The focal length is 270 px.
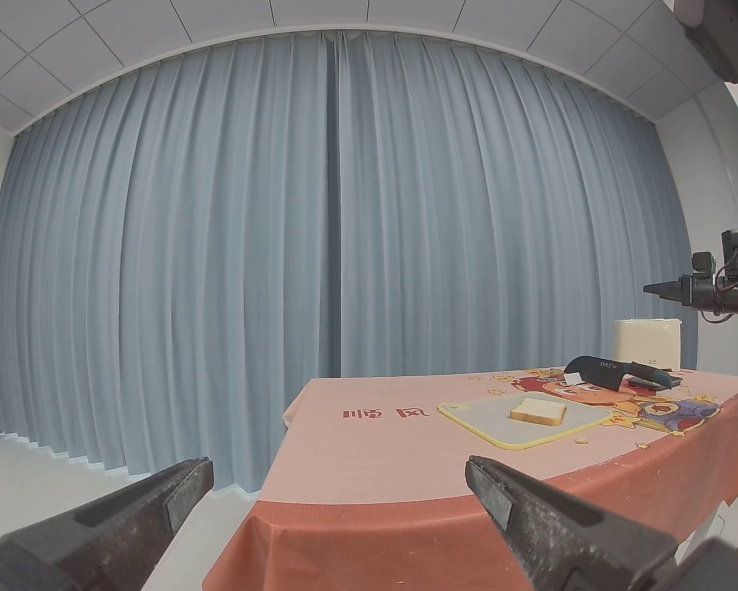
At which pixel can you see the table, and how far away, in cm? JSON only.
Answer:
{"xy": [371, 516], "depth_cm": 17.1}

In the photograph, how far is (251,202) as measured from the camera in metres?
1.26

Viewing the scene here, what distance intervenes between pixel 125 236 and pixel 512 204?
217.2 cm

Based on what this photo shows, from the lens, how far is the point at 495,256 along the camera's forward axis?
1373 millimetres

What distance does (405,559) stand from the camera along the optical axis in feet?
0.50

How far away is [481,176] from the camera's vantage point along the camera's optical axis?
4.696 ft

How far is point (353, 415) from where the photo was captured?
1.392 ft

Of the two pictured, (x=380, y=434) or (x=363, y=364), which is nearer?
(x=380, y=434)

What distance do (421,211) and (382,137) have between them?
1.524 feet

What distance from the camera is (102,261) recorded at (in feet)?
3.71

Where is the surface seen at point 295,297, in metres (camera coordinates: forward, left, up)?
(1.227, 0.334, -0.005)

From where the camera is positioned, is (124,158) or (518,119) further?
(518,119)

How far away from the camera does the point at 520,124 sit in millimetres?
1513

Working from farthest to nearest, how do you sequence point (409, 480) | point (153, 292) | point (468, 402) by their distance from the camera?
point (153, 292)
point (468, 402)
point (409, 480)

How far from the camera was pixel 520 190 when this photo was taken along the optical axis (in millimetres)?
1438

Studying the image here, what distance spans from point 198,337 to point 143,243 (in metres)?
0.64

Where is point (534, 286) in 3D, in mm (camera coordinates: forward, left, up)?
(1389, -896, 63)

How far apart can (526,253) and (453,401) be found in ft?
3.98
